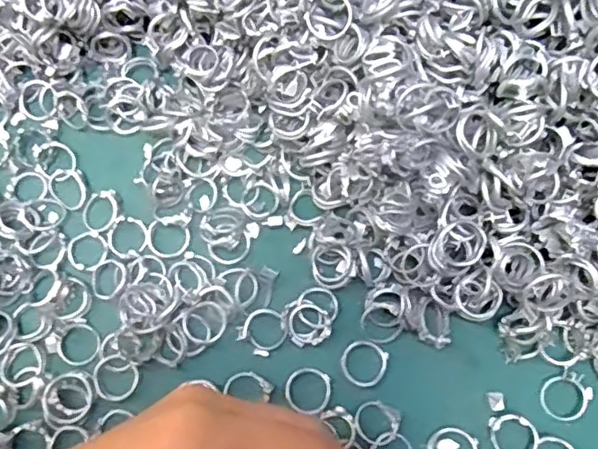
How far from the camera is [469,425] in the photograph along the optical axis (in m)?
0.289

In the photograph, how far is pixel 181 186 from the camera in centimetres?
32.1

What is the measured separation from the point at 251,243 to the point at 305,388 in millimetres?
77

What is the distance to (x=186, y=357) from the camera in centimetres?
29.8

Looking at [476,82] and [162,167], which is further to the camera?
[162,167]

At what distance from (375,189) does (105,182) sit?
14.3 cm

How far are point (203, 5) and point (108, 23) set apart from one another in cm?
6.0

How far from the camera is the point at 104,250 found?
0.313m

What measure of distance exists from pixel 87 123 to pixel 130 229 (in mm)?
64

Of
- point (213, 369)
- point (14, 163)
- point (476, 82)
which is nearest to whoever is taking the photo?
point (476, 82)

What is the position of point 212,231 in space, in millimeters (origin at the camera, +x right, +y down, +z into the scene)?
(-43, 3, 309)

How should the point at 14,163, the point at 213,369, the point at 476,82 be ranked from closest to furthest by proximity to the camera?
1. the point at 476,82
2. the point at 213,369
3. the point at 14,163

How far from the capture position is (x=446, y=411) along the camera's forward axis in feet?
0.957

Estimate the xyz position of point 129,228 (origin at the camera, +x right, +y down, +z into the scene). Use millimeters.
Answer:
(-88, 2, 319)

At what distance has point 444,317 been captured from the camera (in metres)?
0.301

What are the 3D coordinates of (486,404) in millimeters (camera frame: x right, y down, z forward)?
(89, 85, 291)

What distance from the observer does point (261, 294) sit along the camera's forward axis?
0.308m

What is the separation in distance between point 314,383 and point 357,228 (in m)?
0.079

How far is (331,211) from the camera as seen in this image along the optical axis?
308 millimetres

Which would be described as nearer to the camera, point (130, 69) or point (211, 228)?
point (211, 228)

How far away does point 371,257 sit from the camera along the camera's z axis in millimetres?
309

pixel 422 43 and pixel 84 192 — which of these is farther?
pixel 84 192

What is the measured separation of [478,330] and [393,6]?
0.158 metres
